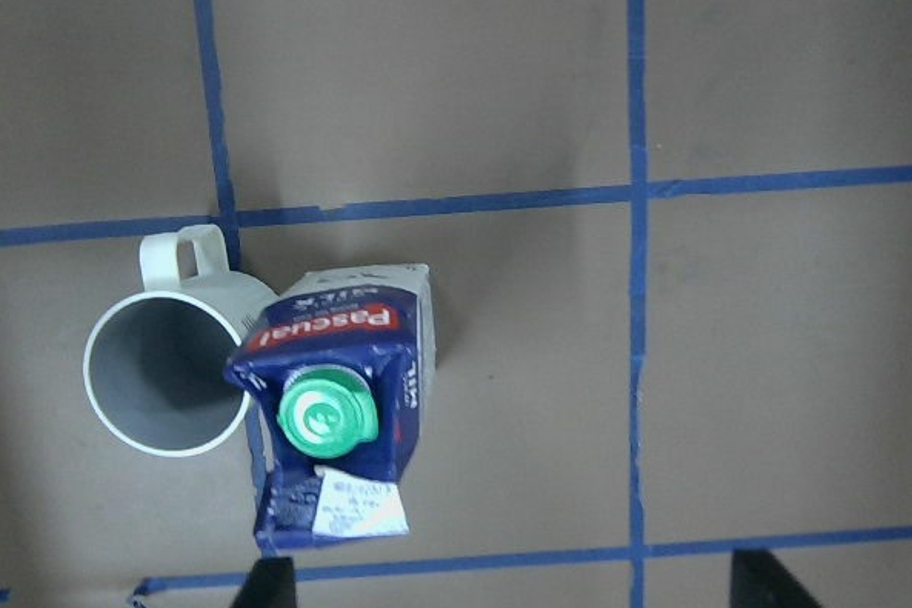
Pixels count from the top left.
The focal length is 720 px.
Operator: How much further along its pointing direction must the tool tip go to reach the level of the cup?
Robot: 254 millimeters
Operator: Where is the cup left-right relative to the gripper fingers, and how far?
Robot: left: 182 millimeters
